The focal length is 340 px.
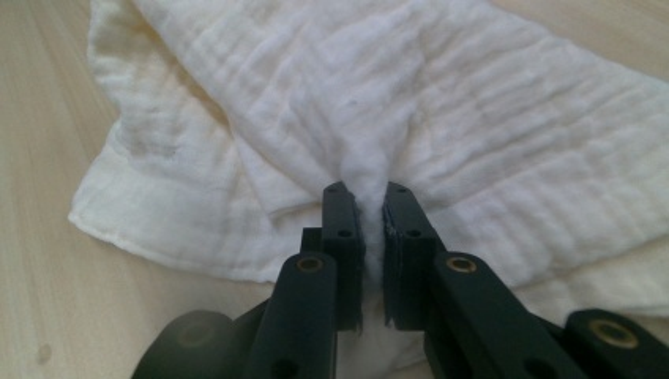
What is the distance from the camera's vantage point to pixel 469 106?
0.380 feet

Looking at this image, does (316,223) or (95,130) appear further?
(95,130)

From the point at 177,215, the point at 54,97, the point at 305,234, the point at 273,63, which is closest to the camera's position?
the point at 305,234

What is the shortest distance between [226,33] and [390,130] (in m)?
0.096

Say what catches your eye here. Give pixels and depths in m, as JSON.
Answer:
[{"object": "cloth", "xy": [475, 119], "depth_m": 0.112}]

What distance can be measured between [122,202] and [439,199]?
0.109 m

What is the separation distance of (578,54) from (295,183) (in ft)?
0.327

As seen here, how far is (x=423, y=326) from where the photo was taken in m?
0.076

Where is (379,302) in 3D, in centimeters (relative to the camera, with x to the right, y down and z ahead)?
(1.2, 2.9, 8.8)

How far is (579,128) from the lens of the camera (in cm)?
10.0

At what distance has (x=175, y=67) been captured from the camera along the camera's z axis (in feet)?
0.544

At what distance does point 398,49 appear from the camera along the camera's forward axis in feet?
0.438

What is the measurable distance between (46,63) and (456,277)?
0.238 metres

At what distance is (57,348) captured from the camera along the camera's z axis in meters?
0.120

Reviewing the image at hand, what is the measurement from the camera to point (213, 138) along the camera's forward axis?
136 millimetres

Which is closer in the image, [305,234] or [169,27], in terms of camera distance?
[305,234]

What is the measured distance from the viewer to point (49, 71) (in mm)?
186

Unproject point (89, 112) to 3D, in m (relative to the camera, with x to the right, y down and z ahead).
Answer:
(-0.119, -0.038, 0.166)
